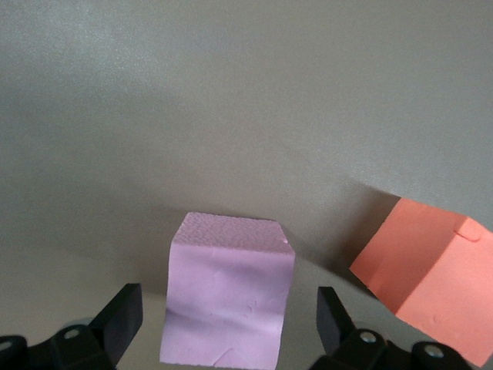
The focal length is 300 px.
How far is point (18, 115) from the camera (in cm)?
18.0
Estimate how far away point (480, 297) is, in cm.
15.0
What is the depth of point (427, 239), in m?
0.162
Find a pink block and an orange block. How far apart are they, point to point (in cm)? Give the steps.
Pink block: at (227, 296), depth ≈ 14.1 cm
Orange block: at (431, 270), depth ≈ 14.8 cm
Offset in the image plane ≈ 10.2 cm
Depth offset = 14.8 − 14.1 = 0.7 cm
Total distance = √(offset in the image plane² + depth offset²) = √(10.2² + 0.7²) = 10.2 cm
